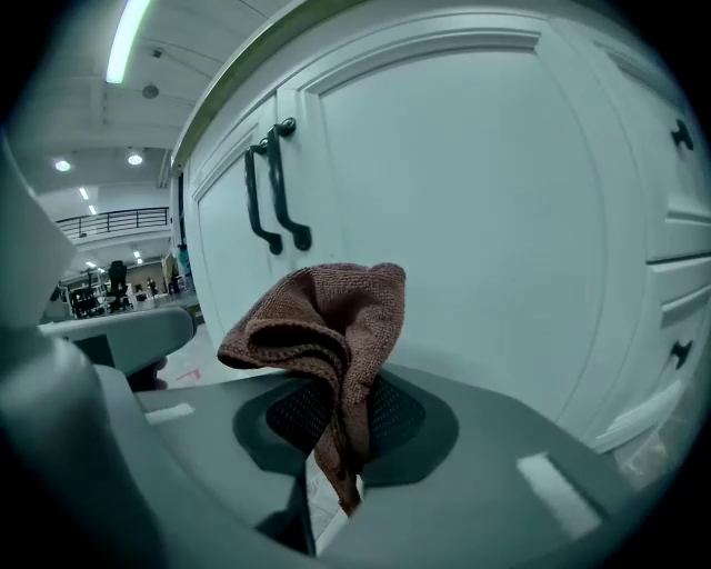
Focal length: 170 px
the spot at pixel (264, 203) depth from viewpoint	14.6 centimetres
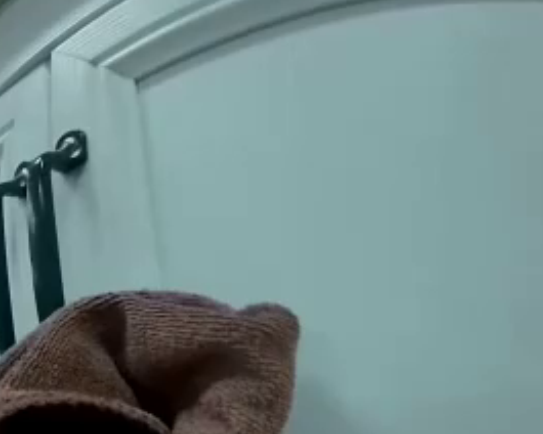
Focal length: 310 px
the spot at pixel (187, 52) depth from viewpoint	12.2 centimetres
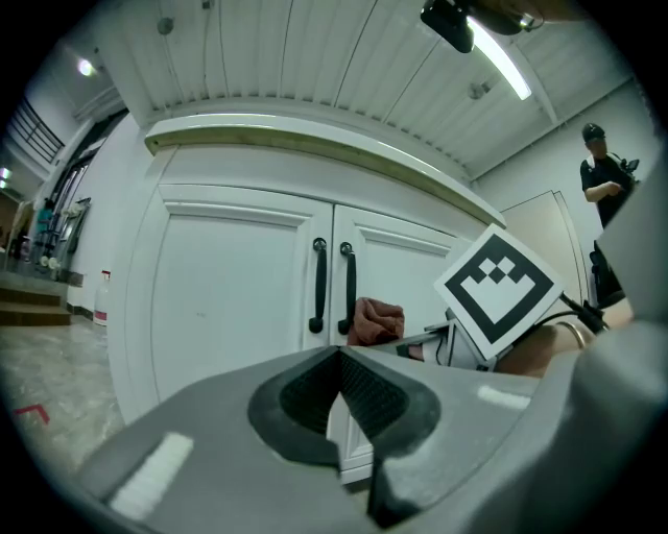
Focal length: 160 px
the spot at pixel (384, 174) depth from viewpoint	27.4 centimetres
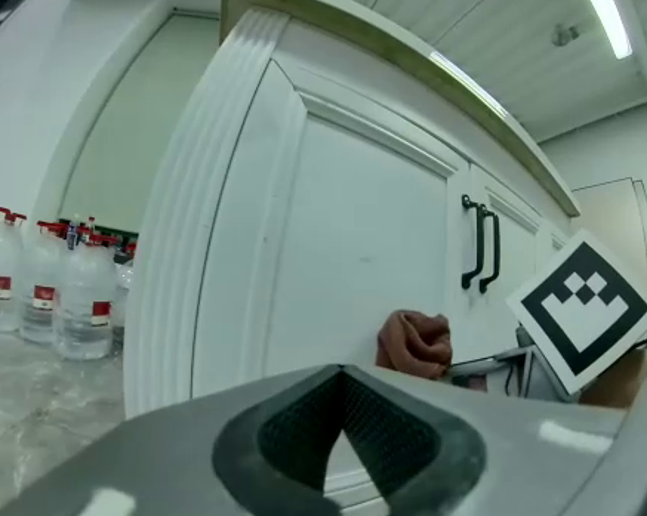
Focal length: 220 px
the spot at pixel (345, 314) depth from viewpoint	18.7 centimetres
